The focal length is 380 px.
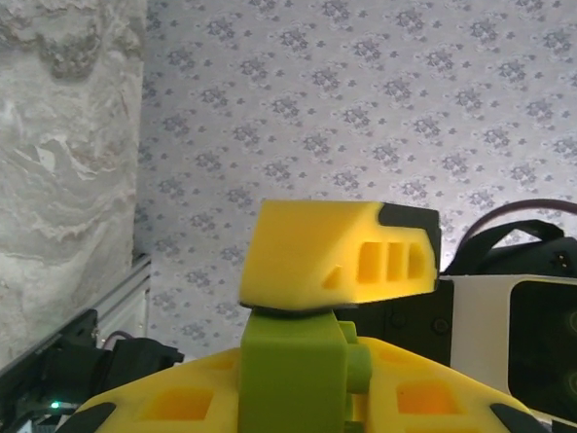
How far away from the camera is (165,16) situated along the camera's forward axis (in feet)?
2.179

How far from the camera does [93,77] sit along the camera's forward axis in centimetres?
46.5

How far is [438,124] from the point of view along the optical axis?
68.7 cm

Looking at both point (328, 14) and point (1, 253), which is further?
point (328, 14)

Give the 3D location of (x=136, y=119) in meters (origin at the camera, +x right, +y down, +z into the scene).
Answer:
(-0.238, -0.152, 0.600)

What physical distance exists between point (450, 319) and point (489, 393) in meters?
0.079

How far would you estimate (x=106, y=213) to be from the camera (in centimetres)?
54.7

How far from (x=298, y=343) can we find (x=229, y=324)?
0.748 metres

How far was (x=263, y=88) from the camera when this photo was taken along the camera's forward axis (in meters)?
0.685

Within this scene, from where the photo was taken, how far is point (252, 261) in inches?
3.59

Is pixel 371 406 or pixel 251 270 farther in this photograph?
pixel 251 270

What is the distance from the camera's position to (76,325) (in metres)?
0.489

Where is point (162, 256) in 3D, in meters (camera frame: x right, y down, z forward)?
(-0.248, 0.078, 0.752)

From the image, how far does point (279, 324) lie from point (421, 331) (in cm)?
8.6

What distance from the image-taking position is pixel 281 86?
2.242 feet

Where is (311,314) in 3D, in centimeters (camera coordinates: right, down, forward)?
(0.5, 2.1, 8.2)

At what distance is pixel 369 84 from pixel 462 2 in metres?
0.205

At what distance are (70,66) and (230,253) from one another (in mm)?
425

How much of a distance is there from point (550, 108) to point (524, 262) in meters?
0.635

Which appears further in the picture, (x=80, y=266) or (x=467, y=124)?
(x=467, y=124)

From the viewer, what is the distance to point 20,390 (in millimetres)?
397

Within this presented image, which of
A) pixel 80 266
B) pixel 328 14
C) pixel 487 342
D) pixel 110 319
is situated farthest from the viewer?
pixel 328 14

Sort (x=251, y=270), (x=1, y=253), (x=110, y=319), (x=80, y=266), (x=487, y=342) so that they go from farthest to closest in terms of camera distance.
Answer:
(x=110, y=319) > (x=80, y=266) > (x=1, y=253) > (x=487, y=342) > (x=251, y=270)
